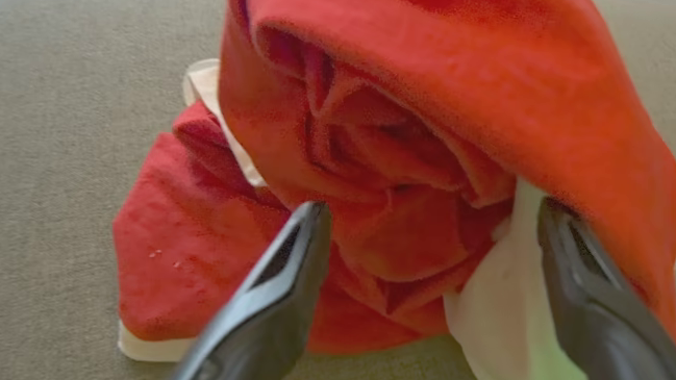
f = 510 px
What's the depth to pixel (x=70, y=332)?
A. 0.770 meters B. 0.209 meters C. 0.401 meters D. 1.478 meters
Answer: B.
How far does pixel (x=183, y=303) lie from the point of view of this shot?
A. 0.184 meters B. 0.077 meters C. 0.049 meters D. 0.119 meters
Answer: A.
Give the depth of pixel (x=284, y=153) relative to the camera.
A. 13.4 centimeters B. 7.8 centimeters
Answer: A.
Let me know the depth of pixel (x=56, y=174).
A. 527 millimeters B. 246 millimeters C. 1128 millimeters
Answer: B.
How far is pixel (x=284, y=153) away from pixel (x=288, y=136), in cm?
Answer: 0.5 centimeters
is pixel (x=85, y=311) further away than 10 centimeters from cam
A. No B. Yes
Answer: B.
